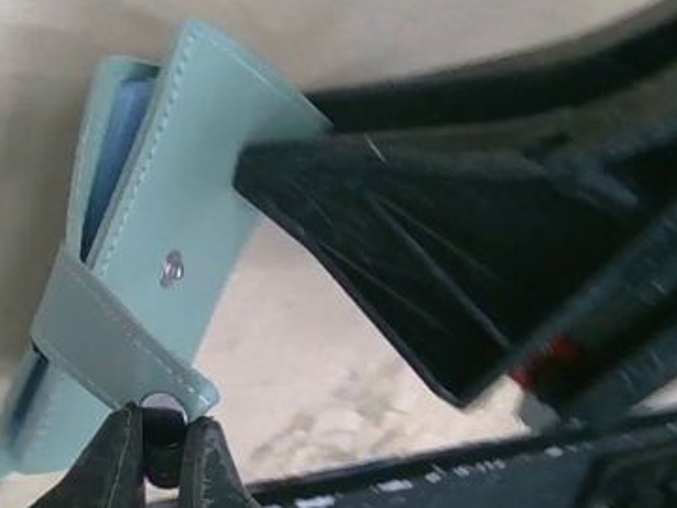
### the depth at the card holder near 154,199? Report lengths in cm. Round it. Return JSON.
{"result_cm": 17}

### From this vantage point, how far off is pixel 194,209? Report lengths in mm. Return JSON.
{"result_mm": 185}

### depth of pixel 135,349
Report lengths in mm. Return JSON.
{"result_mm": 141}

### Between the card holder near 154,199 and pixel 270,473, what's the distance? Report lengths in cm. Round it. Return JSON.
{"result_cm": 17}

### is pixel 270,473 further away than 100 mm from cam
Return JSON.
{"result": true}

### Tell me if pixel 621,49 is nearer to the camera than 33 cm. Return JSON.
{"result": true}

